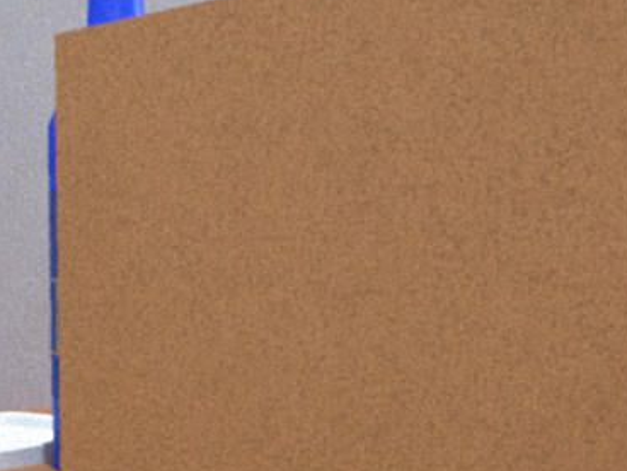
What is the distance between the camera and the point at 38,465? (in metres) 0.632
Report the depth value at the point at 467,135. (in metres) 0.409
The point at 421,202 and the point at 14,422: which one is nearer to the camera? point at 421,202
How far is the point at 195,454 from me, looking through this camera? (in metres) 0.489
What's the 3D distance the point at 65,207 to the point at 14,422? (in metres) 0.270
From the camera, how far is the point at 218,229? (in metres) 0.481
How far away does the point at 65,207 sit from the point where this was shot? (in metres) 0.543
